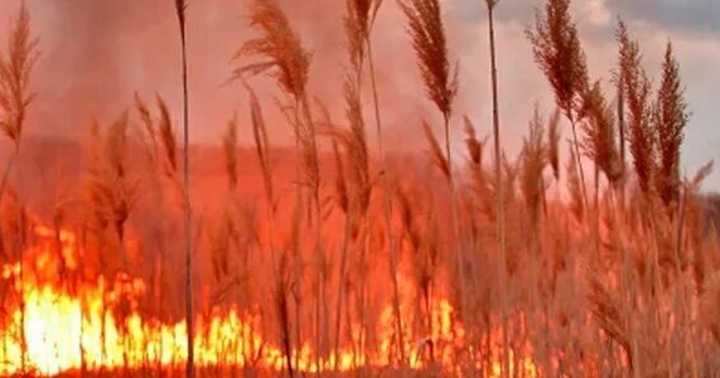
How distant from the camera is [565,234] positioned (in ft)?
18.5

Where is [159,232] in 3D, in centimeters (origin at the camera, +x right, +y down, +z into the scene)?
(-73, 16, 402)

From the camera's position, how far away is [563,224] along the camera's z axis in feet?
18.4

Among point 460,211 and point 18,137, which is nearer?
point 18,137

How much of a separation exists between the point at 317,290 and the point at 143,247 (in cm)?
102

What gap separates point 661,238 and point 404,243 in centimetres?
115

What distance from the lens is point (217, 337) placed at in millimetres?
3860

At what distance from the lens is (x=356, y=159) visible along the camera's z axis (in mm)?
2872

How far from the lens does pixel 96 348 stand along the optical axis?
3707mm

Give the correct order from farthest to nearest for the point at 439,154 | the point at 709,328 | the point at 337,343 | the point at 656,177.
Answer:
the point at 709,328
the point at 439,154
the point at 337,343
the point at 656,177

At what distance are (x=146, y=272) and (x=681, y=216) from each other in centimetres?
214

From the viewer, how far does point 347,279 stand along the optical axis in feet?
12.6

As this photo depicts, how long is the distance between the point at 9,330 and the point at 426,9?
182cm

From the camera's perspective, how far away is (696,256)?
3.88 metres

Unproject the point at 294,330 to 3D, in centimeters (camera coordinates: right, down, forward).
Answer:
(-20, 44, 343)

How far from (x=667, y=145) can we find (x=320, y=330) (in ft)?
3.72

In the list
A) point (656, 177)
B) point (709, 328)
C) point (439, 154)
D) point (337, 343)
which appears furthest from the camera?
point (709, 328)

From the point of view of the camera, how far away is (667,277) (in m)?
4.59

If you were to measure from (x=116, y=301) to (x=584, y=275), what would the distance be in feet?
6.18

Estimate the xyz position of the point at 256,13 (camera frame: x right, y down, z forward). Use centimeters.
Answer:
(-26, -44, 275)

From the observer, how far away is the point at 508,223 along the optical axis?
4563 mm

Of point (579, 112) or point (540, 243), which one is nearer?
point (579, 112)

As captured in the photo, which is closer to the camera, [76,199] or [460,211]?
[76,199]
